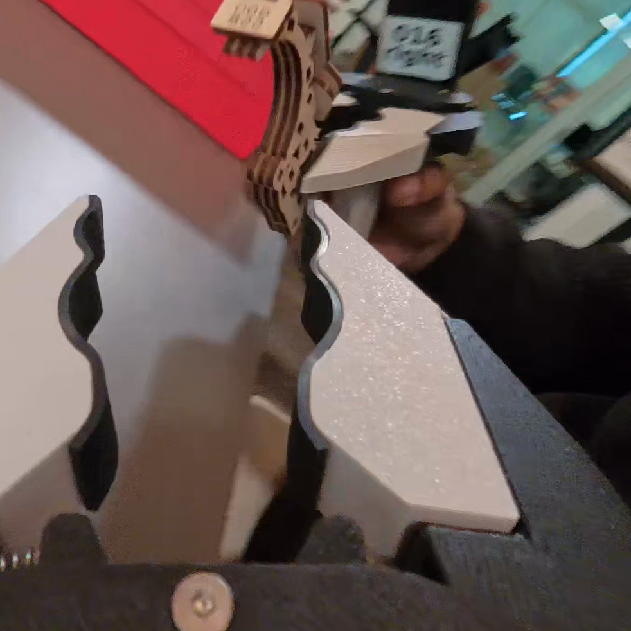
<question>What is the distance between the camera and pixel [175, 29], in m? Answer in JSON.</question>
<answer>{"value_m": 0.36}</answer>
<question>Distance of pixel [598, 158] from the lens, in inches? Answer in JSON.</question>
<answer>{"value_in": 30}</answer>
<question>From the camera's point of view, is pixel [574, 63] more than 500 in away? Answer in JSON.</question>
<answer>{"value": false}</answer>
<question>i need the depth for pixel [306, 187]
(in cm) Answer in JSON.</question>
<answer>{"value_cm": 17}</answer>
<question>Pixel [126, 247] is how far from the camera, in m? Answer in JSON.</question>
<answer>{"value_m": 0.26}</answer>
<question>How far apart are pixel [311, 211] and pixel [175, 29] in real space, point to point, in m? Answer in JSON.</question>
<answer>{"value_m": 0.32}</answer>
